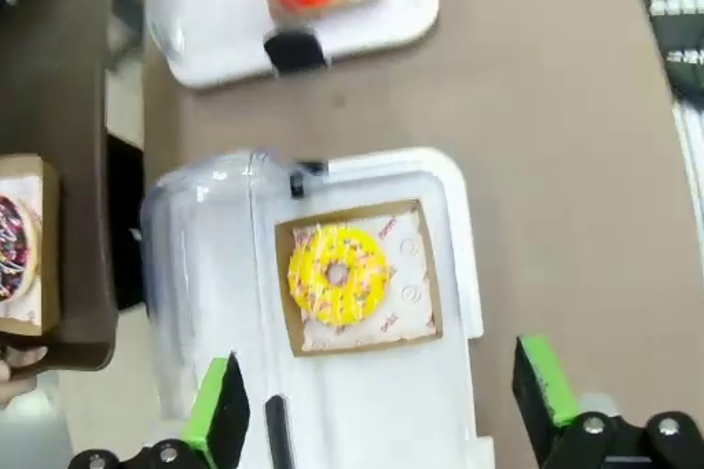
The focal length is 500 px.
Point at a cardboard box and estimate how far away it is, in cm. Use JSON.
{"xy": [286, 242], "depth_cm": 47.1}
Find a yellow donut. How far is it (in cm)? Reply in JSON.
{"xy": [341, 252], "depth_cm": 45.4}
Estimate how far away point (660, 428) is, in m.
0.085
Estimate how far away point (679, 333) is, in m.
0.428
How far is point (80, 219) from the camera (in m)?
0.355
